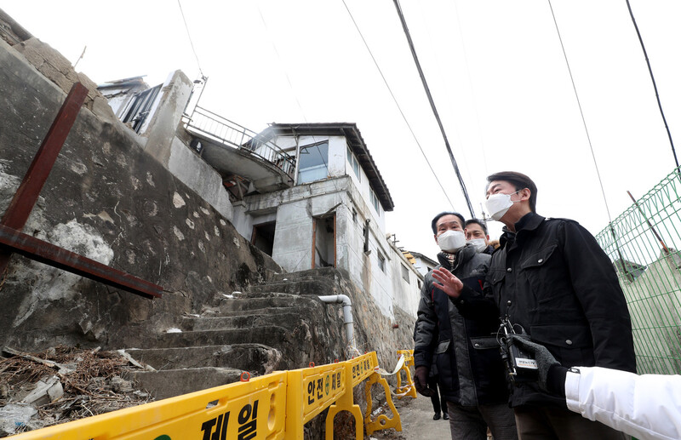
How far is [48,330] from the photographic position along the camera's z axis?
7.49 ft

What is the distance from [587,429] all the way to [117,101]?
10910 mm

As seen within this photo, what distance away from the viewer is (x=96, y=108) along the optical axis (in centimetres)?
338

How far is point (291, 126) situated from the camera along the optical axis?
408 inches

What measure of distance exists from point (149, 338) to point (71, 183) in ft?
5.39

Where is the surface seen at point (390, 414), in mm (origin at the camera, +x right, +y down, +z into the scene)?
(774, 3032, 4562)

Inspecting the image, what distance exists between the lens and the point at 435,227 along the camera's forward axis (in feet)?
8.43

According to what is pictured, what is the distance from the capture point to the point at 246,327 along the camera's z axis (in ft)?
10.5

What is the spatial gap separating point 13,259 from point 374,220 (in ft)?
29.2

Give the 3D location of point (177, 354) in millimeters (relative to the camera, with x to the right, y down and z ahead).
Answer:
(-1386, 1143, 2494)

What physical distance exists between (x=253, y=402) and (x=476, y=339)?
55.8 inches

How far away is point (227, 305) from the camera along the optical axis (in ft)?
13.1

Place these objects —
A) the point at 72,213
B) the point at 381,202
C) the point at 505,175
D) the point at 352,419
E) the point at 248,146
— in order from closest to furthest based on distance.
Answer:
the point at 505,175
the point at 72,213
the point at 352,419
the point at 248,146
the point at 381,202

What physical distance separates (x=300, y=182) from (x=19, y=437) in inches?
348

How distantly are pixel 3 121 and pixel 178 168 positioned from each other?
12.5 ft

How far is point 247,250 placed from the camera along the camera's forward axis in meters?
5.36

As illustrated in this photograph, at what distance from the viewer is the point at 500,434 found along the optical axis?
1.70 meters

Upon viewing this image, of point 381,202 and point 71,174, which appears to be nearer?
point 71,174

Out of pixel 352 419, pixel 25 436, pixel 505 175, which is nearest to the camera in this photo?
pixel 25 436

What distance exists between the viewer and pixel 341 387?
2.39 m

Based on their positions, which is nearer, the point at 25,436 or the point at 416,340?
the point at 25,436

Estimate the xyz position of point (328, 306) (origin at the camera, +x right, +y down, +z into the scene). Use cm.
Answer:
(-19, 134, 454)

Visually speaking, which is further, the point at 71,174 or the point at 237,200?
the point at 237,200
